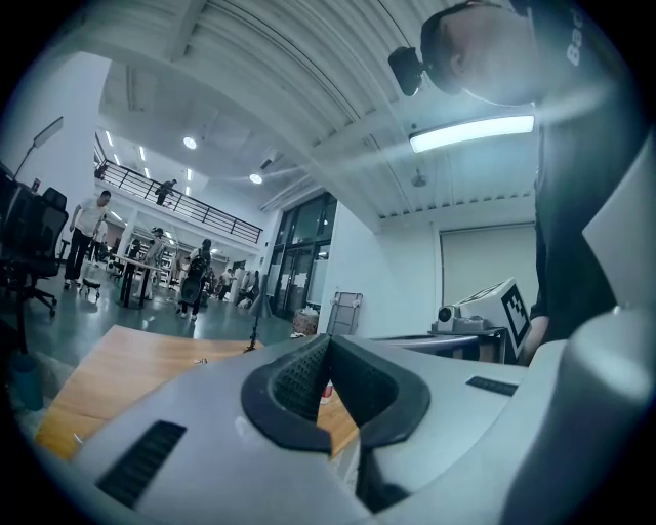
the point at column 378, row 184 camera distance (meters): 2.117
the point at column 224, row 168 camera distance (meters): 4.219
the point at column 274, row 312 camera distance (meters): 4.808
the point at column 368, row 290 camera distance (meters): 2.886
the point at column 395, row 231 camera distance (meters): 2.883
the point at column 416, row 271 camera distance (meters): 2.449
